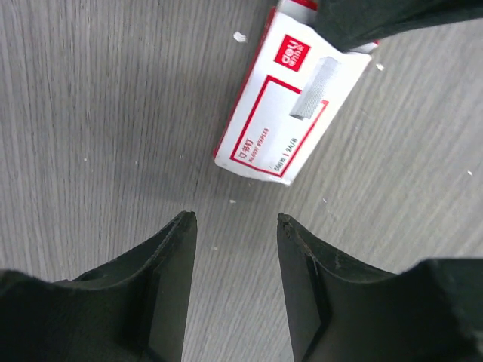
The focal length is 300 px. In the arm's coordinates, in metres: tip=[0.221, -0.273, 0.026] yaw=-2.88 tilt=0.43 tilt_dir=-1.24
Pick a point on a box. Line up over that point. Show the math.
Box: pixel (299, 81)
Going straight down, the gripper lands at: (236, 205)
Offset right in the picture: about 0.025 m
Offset up in the picture: about 0.067 m
Picture right, in the arm's axes = (cos(yaw), sin(yaw)) = (cos(-2.88), sin(-2.88)) = (-0.966, -0.259)
Picture up, in the arm's axes = (-sin(yaw), cos(yaw)) = (0.259, -0.966)
Move = offset right * picture right + offset up * picture up = 0.025 * (-0.966, -0.259) + 0.067 * (0.259, -0.966) = (-0.007, -0.071) m
Goal = tip + move = (0.221, -0.273) + (-0.007, -0.071) = (0.214, -0.344) m
Length of the move = sqrt((-0.007)^2 + (-0.071)^2) = 0.071 m
Lined up before the move (within 0.02 m)? 0.071 >= 0.02, so no
